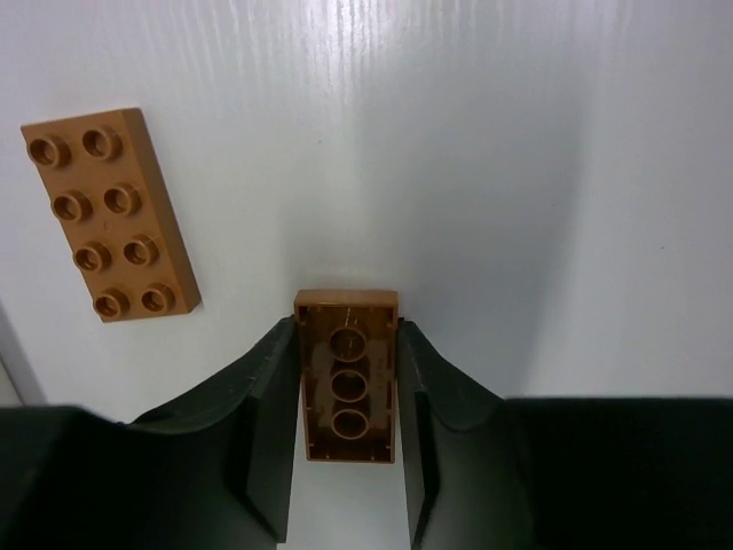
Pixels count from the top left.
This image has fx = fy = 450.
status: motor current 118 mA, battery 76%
Q: Estimate depth: the spot at (422,166). (in m) Number only.
A: 0.130
Q: Give the depth of the spot at (352,468) relative to the camera. (in m) Number only.
A: 0.175
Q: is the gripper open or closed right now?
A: closed around a brick
Q: Determine whether the spot at (644,75) or the orange-brown lego at (347,378) is closer to the camera.
A: spot at (644,75)
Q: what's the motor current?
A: 118 mA
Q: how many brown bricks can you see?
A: two
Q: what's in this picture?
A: a black gripper is holding a brown toy brick with its hollow underside showing, and another brown brick lies studs up on a white surface nearby.
